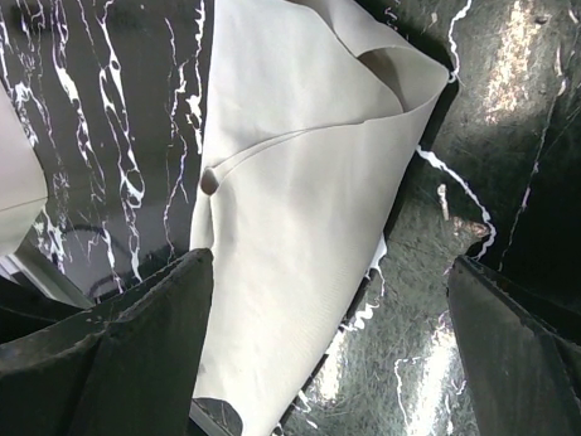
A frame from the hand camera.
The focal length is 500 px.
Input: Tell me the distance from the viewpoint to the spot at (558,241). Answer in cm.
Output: about 12.3cm
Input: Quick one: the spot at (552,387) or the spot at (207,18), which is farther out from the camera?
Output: the spot at (207,18)
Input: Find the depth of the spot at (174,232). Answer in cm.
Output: about 26.7cm
